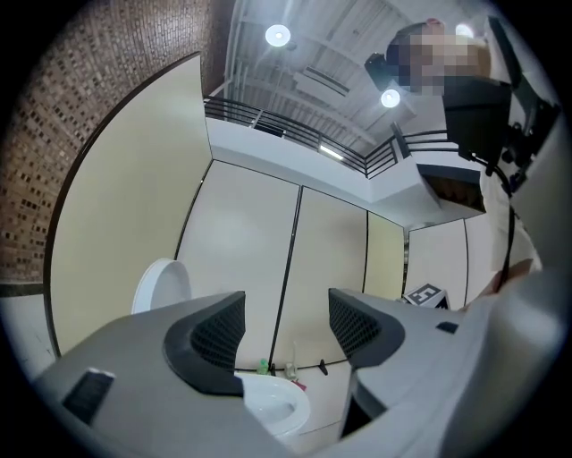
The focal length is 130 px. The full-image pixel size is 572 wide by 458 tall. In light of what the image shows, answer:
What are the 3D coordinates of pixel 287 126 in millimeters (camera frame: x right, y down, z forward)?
(-12, -2186, 2587)

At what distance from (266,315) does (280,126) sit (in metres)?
3.131

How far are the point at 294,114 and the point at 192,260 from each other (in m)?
5.170

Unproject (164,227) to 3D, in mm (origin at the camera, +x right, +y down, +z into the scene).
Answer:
(-723, 12, 632)

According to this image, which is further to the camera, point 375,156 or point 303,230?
point 375,156

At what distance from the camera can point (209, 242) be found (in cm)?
92.9

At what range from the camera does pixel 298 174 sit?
2.059 meters

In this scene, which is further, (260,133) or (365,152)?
(365,152)

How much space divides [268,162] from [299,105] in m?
3.418

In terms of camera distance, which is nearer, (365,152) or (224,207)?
(224,207)

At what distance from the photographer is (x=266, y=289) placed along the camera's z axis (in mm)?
988

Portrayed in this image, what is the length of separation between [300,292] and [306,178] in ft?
5.524

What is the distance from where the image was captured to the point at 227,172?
1.081m

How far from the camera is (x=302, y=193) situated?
1264mm

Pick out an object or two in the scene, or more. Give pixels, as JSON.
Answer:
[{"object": "lid", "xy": [162, 284]}]

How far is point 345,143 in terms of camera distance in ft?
15.190

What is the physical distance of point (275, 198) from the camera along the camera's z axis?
117.1 centimetres

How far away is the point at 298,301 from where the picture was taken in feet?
3.418
